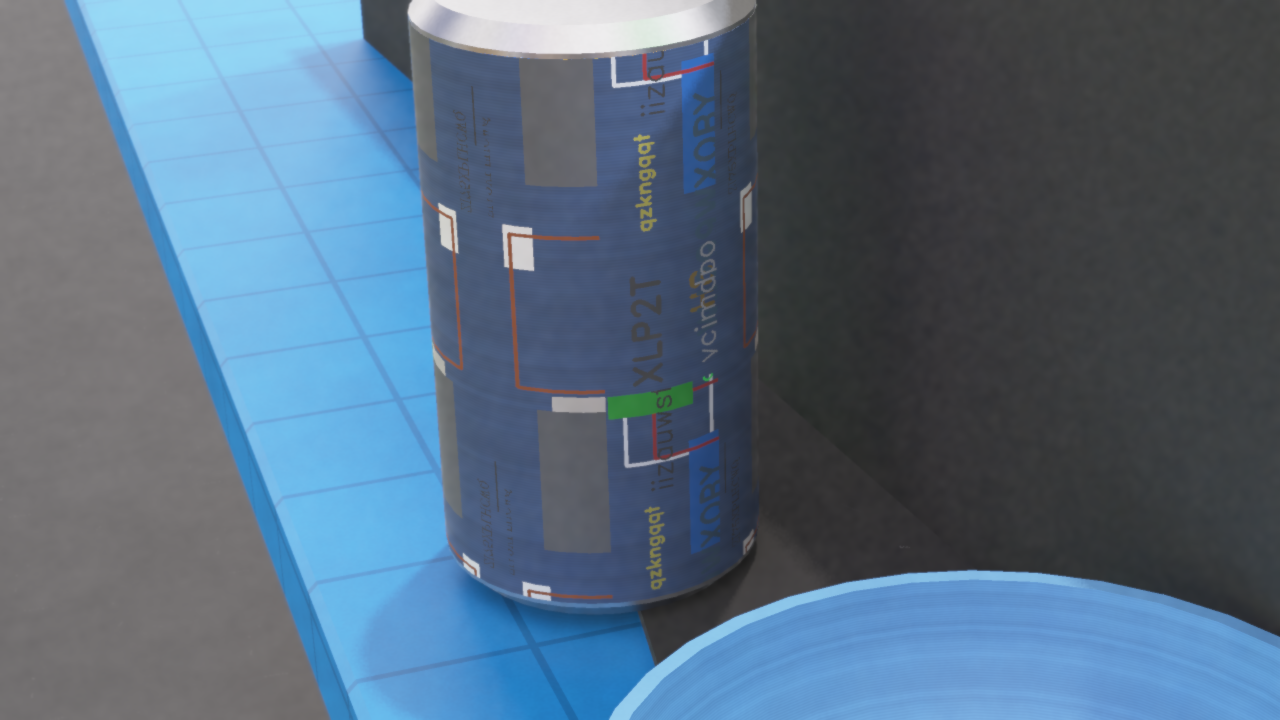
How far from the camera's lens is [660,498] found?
16.88 inches

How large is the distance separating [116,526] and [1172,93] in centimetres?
209.0

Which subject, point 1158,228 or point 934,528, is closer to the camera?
point 1158,228

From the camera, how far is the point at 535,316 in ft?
1.350

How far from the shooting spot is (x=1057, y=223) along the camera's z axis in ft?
1.311

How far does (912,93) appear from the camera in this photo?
440 mm

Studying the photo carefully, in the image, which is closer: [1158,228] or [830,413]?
[1158,228]

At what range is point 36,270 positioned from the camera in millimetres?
2992

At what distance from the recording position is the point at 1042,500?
16.67 inches

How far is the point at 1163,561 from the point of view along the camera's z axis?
0.389 meters

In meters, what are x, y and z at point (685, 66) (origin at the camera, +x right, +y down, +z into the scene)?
(0.008, -0.053, 0.395)

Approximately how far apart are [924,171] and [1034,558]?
0.080 metres

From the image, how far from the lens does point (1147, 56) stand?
36.4 cm

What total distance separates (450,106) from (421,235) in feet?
0.779

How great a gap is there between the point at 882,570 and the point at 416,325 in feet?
0.574

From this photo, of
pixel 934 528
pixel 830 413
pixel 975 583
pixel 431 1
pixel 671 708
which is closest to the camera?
pixel 671 708

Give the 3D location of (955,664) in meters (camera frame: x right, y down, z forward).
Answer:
(0.054, 0.052, 0.376)
